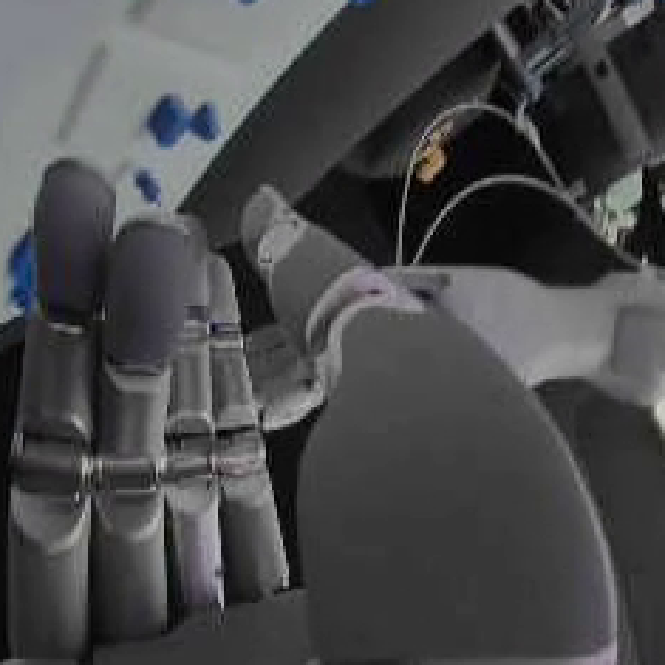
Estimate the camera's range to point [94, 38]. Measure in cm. It's roughly 12.8cm from the lens.
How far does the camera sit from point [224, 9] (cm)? 17.6cm or so.
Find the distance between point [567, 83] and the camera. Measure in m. Maybe 0.987m.
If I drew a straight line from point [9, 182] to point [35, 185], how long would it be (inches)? The distance is about 0.9in.
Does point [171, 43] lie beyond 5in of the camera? yes
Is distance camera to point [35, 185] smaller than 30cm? yes
